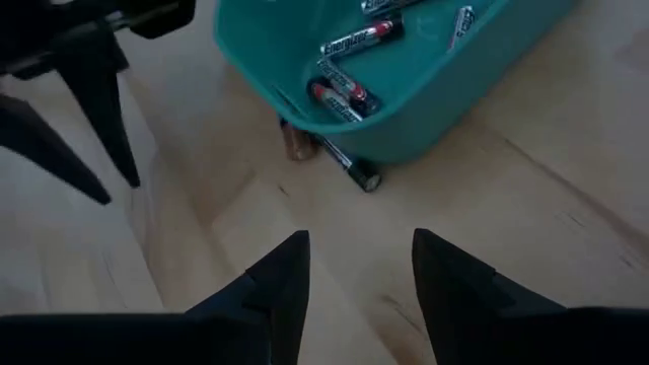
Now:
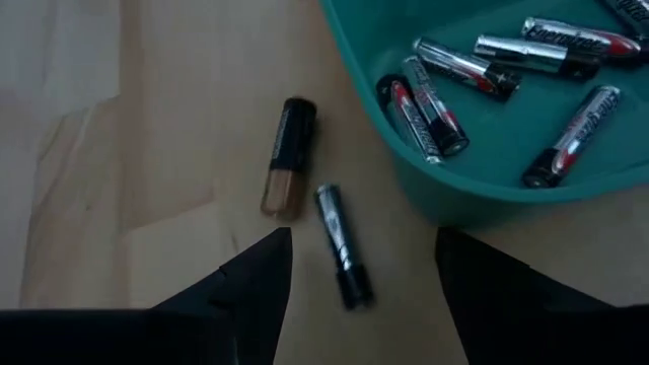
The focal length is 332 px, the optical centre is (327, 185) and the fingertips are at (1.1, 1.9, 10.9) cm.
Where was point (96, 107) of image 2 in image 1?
[151, 162]
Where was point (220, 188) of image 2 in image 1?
[254, 165]
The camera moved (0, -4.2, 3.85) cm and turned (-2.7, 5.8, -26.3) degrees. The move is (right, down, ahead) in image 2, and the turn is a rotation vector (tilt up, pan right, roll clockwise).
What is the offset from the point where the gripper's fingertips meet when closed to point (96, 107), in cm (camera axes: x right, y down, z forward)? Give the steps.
Match in image 1: (151, 162)
Lens distortion: small
With the camera's turn undone = (151, 162) rotated by (2.7, -5.8, 26.3) degrees = (139, 56)
Disparity in y = 56 - 107 = -51 px
Pixels from centre = 56 - 185 = -129 px
Depth = (focal length · move down - pixels from centre · move ahead) / disparity = (332 · (-4.2) - (-129) · 3.85) / (-51) = (-1394.4 - (-496.65)) / (-51) = -897.75 / (-51) = 17.6 cm
Right of the camera = (x - centre x) · depth / focal length = (96 - 327) · 17.6 / 332 = -12.2 cm
Down from the camera = (y - centre y) · depth / focal length = (107 - 185) · 17.6 / 332 = -4.1 cm
From the fingertips = (right, down, depth) - fingertips = (-12.2, -4.1, 17.6) - (1.1, 1.9, 10.9) = (-13.3, -6.0, 6.7) cm
Between the fingers? no
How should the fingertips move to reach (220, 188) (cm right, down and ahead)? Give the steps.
Match in image 1: (254, 165)
Lens distortion: small
With the camera's turn undone = (254, 165) rotated by (2.7, -5.8, 26.3) degrees = (239, 110)
Disparity in y = 110 - 188 = -78 px
Pixels from centre = 110 - 185 = -75 px
Depth = (focal length · move down - pixels from centre · move ahead) / disparity = (332 · (-4.2) - (-75) · 3.85) / (-78) = (-1394.4 - (-288.75)) / (-78) = -1105.65 / (-78) = 14.2 cm
Right of the camera = (x - centre x) · depth / focal length = (220 - 327) · 14.2 / 332 = -4.6 cm
Down from the camera = (y - centre y) · depth / focal length = (188 - 185) · 14.2 / 332 = 0.1 cm
From the fingertips = (right, down, depth) - fingertips = (-4.6, 0.1, 14.2) - (1.1, 1.9, 10.9) = (-5.7, -1.8, 3.3) cm
Between the fingers? no
